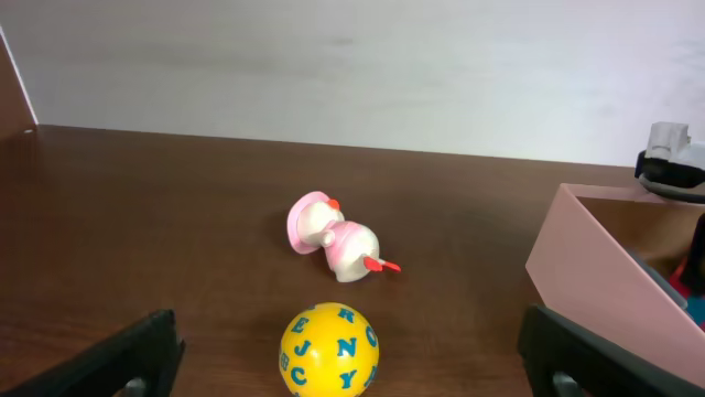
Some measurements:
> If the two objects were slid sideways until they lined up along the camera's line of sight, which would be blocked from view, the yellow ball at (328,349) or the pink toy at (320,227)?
the pink toy
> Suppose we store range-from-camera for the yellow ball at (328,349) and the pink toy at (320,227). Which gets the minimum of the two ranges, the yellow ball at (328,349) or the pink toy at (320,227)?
the yellow ball
